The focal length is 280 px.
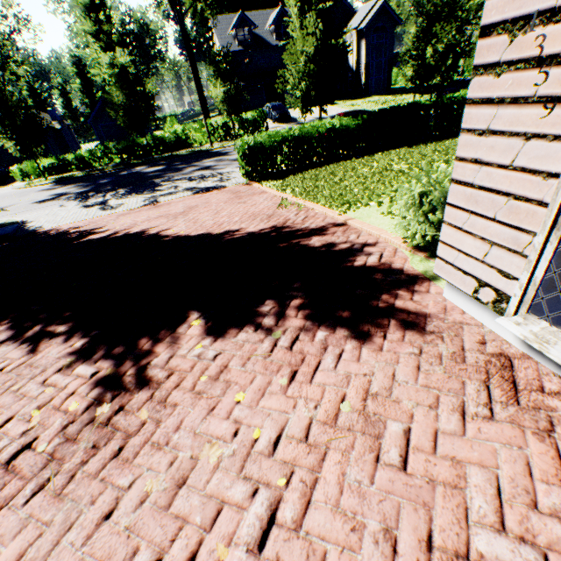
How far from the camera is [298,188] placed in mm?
9273

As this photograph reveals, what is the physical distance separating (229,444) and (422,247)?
3.46m

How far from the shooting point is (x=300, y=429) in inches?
83.6

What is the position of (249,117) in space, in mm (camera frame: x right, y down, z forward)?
(-2871, -14999, 25875)

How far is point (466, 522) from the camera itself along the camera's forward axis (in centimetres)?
154

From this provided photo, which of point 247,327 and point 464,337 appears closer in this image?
point 464,337

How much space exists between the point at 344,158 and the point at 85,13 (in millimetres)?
66766

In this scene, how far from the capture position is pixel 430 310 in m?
2.98

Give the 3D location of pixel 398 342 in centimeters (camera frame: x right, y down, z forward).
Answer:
(113, 59, 269)

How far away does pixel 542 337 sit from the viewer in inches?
82.4

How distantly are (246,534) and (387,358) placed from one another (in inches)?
65.5

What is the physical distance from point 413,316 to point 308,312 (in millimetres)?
1124

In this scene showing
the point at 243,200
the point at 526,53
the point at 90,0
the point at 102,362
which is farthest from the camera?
the point at 90,0

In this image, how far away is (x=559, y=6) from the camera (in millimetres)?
1505

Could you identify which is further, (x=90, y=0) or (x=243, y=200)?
(x=90, y=0)

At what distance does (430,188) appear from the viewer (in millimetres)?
3471

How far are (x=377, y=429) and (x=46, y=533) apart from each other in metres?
2.30

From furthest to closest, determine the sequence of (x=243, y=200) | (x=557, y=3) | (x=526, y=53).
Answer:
1. (x=243, y=200)
2. (x=526, y=53)
3. (x=557, y=3)

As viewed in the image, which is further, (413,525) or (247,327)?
(247,327)

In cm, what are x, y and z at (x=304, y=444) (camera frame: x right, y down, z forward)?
(17, 119, 203)

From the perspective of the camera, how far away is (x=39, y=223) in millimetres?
12188

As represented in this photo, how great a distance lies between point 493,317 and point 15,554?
394 cm

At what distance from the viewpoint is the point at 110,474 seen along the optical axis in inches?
81.4
